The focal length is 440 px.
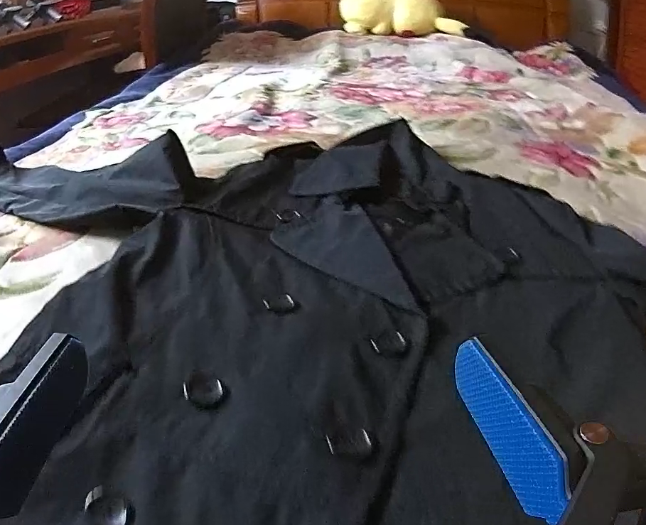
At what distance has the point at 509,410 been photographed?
9.1 cm

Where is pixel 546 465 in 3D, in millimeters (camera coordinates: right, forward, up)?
(46, 74, -42)

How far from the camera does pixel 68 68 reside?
49.49 inches

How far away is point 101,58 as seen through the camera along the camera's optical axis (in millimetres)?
1406

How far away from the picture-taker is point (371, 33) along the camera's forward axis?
4.640ft

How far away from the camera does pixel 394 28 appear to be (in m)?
1.390

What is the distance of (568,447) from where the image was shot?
0.073 m

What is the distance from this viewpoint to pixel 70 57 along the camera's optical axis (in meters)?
1.238

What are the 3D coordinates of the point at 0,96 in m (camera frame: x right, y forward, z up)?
(-0.966, 0.989, 0.483)

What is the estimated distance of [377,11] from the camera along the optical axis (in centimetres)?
137.6

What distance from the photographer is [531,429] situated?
0.268 feet
